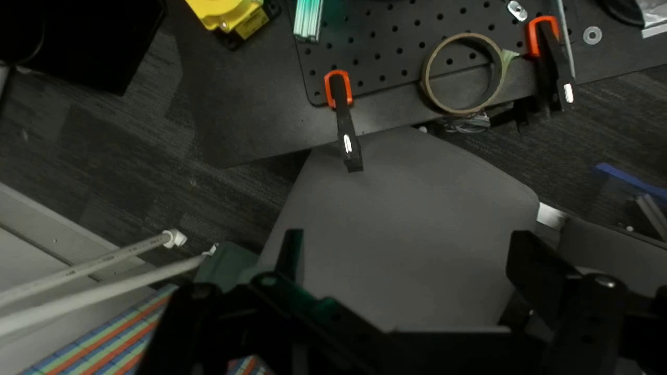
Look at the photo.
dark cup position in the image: Can't see any dark cup.
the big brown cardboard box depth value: Not in the image.
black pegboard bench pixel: (x=395, y=57)
